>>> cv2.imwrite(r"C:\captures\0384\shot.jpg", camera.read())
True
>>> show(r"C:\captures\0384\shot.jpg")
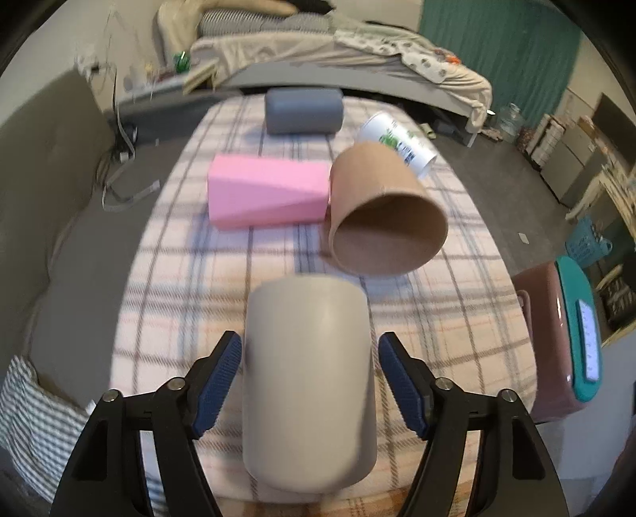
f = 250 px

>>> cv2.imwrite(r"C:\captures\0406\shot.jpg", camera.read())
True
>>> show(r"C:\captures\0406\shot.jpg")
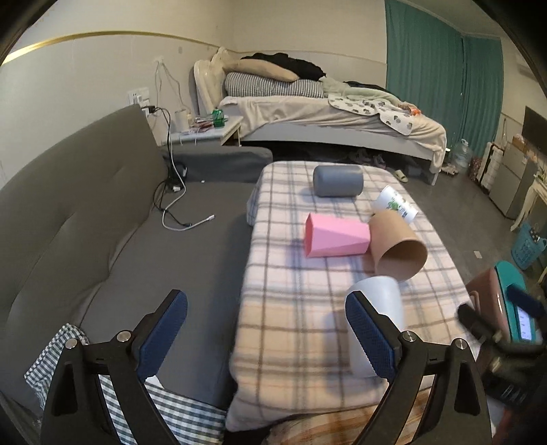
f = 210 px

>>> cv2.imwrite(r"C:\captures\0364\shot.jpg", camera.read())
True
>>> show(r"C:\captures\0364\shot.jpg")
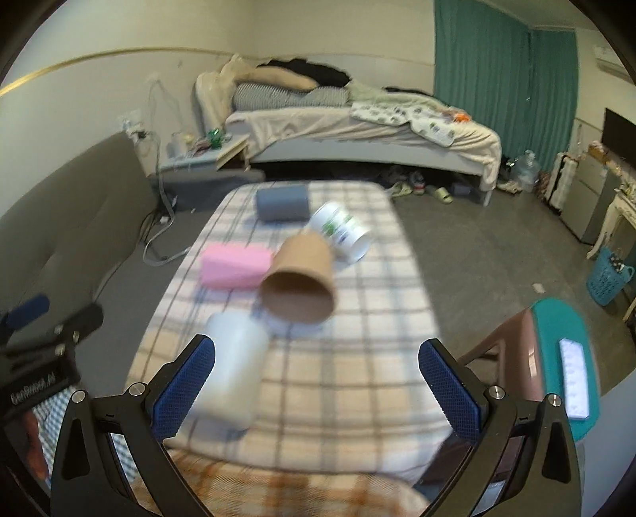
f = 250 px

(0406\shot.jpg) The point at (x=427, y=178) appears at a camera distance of 152.7 centimetres.
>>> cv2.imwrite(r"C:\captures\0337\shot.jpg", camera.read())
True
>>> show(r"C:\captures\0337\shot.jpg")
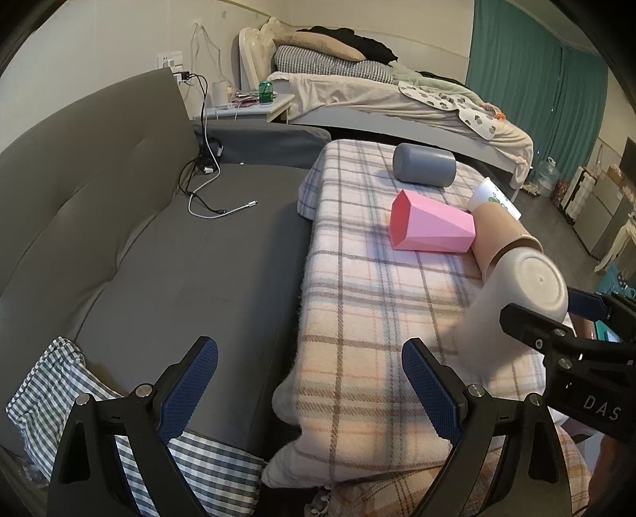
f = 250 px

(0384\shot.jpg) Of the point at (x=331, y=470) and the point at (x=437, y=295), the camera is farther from the point at (x=437, y=295).
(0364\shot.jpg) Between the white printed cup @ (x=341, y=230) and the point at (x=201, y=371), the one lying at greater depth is the white printed cup @ (x=341, y=230).
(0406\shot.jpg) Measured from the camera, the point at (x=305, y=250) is 33.7 centimetres away.
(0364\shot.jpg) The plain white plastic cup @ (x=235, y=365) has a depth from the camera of 19.1 centimetres.
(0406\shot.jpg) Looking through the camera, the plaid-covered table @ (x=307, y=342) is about 22.6 centimetres away.
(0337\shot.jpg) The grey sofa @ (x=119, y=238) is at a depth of 50.2 centimetres.
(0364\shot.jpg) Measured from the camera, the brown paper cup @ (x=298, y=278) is 34.5 centimetres away.
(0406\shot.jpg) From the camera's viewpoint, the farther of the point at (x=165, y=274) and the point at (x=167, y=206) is the point at (x=167, y=206).
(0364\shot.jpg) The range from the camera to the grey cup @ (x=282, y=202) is 42.8 centimetres.
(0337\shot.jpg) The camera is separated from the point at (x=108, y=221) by 45.7 centimetres.
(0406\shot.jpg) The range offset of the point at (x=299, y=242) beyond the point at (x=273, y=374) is 15.4 centimetres.
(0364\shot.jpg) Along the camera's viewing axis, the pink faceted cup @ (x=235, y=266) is 30.4 centimetres out.
